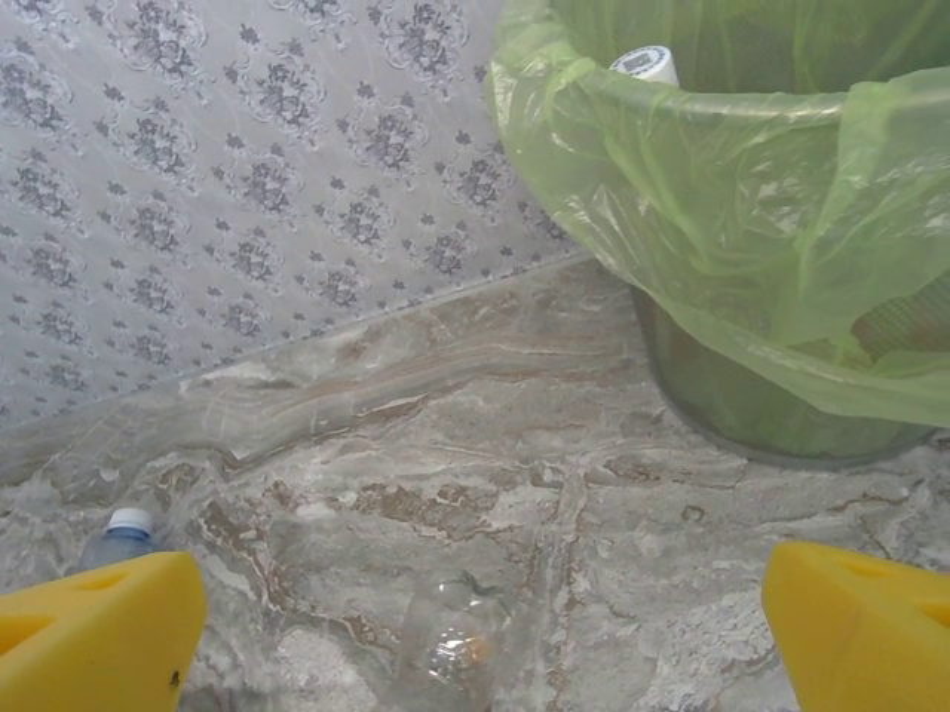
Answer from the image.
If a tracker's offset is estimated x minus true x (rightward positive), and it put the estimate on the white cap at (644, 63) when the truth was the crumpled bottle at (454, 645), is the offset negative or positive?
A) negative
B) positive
B) positive
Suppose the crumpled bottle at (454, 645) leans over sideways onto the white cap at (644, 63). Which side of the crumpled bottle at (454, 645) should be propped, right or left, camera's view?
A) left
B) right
B) right
